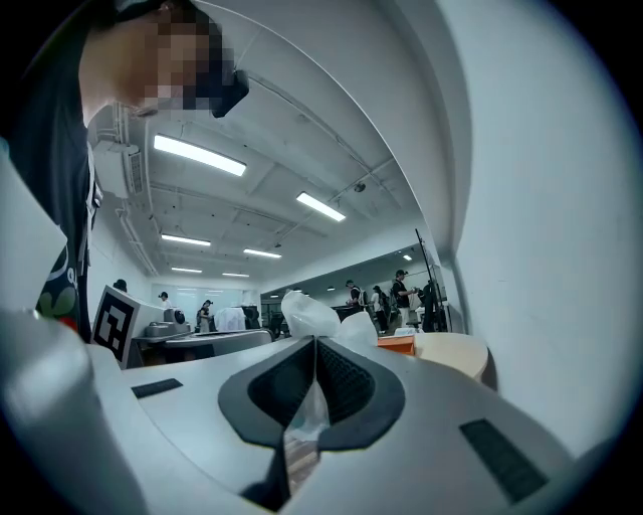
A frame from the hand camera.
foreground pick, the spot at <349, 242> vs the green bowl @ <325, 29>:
not found
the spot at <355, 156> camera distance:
1.90 m
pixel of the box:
<398, 345>
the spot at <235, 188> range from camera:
2.58 m
